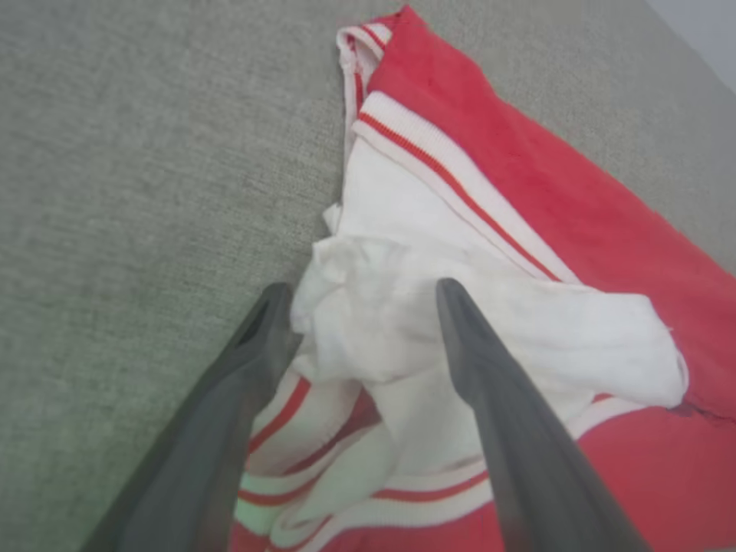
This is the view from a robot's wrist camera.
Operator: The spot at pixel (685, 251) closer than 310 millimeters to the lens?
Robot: Yes.
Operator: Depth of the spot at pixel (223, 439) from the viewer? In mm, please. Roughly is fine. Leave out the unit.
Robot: 66
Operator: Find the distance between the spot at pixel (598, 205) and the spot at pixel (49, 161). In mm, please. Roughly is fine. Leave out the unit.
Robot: 206
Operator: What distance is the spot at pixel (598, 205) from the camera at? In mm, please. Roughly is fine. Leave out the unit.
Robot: 171
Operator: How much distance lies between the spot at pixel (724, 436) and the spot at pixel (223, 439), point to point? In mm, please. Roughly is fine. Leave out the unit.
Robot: 266
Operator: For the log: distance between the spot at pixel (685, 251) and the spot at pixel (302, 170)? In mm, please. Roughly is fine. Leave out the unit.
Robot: 210
